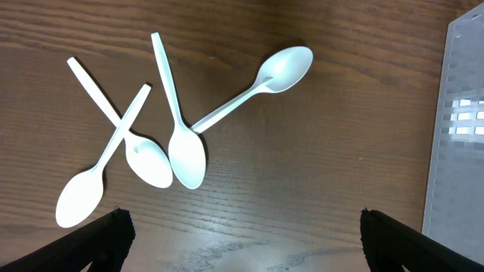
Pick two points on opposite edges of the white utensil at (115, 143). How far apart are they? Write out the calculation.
True span ≈ 16.3 cm
Edge pixels: (60, 226), (147, 97)
Apparent span = √((147 - 60)² + (226 - 97)²) = 156 px
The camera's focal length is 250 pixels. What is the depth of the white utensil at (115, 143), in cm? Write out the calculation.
Depth = focal length × true span / apparent span = 250 × 16.3 / 156 = 26.1 cm
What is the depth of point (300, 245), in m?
0.268
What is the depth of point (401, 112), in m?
0.265
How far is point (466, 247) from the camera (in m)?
0.218
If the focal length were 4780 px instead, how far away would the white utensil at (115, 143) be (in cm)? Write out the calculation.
Depth = focal length × true span / apparent span = 4780 × 16.3 / 156 = 499.4 cm
